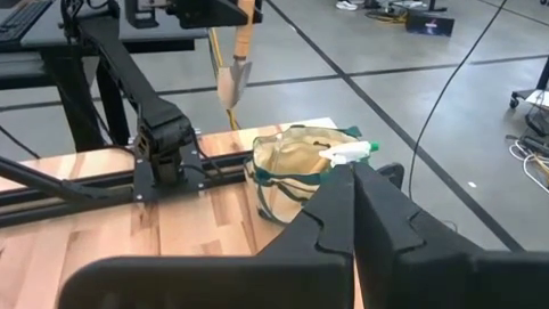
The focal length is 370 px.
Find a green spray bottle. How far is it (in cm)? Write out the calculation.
Position in the image: (346, 149)
Endpoints: (323, 158), (377, 147)
Span in the image = √((377 - 323)² + (158 - 147)²) = 55 px
Actual span ≈ 8.8 cm
Depth = focal length × actual span / span in the image = 370 × 8.8 / 55 = 59.2 cm
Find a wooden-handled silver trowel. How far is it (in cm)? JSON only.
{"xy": [239, 53], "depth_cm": 41.7}
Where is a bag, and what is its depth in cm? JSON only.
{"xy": [294, 170], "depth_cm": 59.7}
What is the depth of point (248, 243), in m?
0.613
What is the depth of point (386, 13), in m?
4.884
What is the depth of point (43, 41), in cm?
91.8
